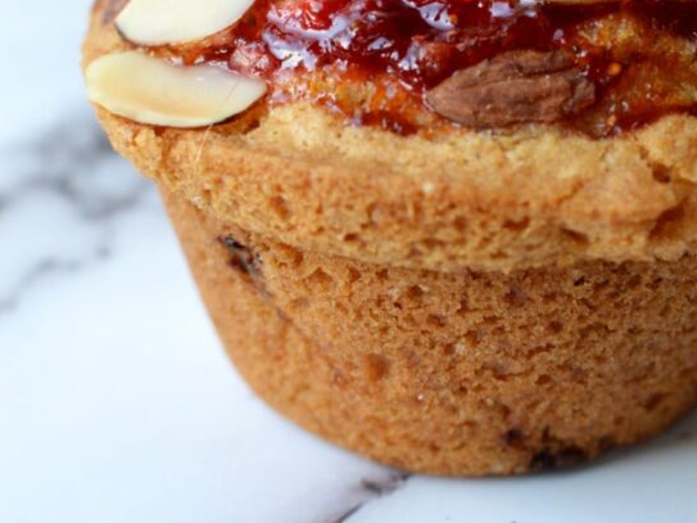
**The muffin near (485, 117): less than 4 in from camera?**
no

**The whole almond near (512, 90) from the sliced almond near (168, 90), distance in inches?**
1.4 in

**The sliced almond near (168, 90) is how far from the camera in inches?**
9.9 in

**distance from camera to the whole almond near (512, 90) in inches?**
9.7 in

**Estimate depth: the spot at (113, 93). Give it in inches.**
9.9 in

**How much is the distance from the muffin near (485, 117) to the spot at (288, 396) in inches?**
1.8 in

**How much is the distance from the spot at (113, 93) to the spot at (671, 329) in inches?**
2.5 in

